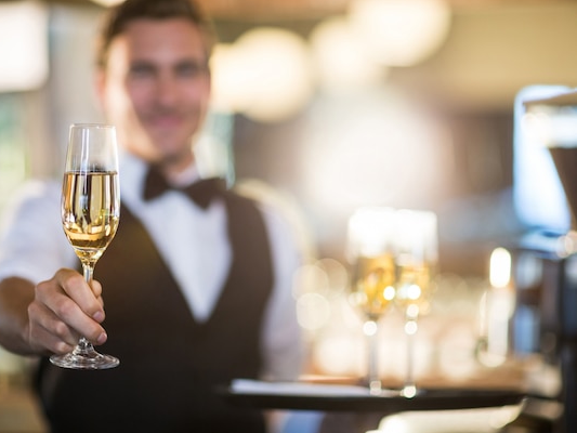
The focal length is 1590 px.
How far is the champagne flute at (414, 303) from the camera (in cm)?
180.2
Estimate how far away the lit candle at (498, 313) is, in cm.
211.0
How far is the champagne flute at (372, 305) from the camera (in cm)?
180.6
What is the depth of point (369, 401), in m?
1.64
